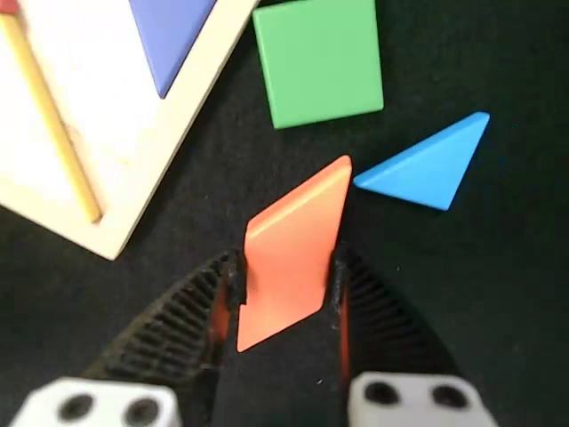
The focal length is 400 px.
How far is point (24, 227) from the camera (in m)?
0.149
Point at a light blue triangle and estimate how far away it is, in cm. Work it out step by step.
Position in the image: (427, 170)
Opposite edges: (418, 143), (450, 203)
Size in the image = √((450 - 418)² + (203 - 143)²) = 68 px
Physical size ≈ 2.4 cm
Distance from the camera = focal length × physical size / size in the image = 400 × 2.4 / 68 = 14.1 cm
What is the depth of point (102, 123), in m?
0.134
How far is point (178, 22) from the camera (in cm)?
12.0
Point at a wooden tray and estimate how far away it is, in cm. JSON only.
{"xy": [134, 200], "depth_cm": 13.9}
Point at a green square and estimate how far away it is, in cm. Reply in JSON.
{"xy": [320, 58], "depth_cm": 12.1}
